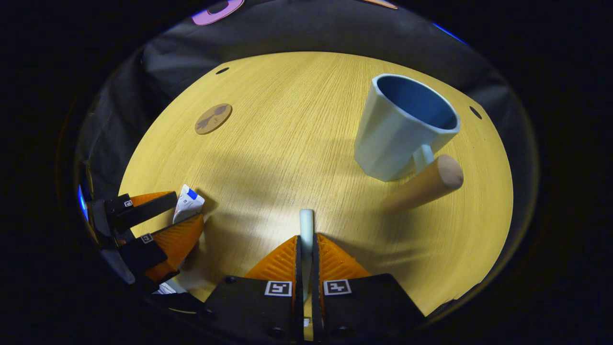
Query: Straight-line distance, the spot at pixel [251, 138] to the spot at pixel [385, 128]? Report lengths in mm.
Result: 182mm
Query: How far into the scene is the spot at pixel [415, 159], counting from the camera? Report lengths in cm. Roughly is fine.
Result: 9cm
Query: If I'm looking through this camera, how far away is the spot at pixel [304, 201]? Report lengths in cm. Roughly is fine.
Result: 17cm
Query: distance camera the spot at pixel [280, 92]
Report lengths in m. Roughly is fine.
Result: 0.25m
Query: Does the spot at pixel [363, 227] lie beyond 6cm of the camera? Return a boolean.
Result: True
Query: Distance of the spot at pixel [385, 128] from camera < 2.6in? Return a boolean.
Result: False
